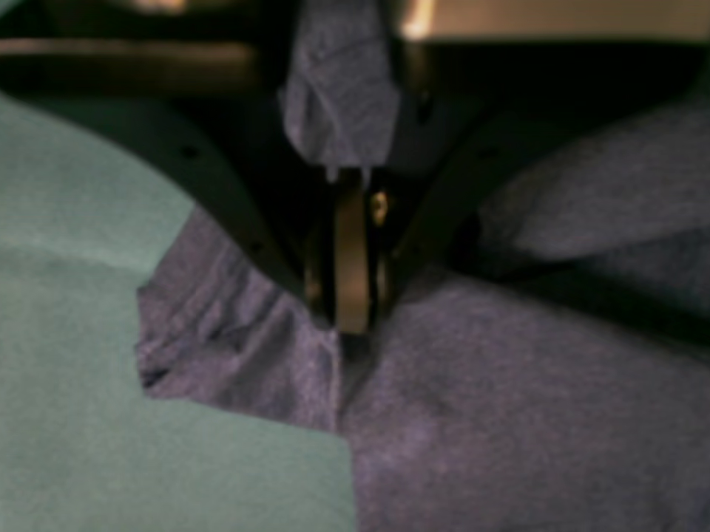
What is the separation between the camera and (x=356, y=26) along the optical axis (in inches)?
5.93

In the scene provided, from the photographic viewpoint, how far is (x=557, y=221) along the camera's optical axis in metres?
0.159

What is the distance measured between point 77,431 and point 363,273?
157mm

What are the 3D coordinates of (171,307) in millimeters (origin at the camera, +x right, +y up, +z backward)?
(-77, -17, -163)

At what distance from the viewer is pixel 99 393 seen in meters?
0.166

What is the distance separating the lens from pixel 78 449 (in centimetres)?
16.7

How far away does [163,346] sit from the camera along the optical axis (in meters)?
0.163

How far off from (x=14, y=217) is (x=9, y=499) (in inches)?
4.83

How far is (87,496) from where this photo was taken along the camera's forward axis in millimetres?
169

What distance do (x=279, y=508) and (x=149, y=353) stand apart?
90 millimetres

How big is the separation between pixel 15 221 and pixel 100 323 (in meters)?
0.053

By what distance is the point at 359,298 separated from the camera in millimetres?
97

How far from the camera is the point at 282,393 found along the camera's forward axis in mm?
161

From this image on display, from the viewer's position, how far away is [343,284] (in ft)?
0.318

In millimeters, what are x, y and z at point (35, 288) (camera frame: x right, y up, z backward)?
(-133, -9, -161)

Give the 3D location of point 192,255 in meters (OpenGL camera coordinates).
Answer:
(-0.068, 0.004, -0.162)

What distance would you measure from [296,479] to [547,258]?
0.144m

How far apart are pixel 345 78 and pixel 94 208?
0.376ft
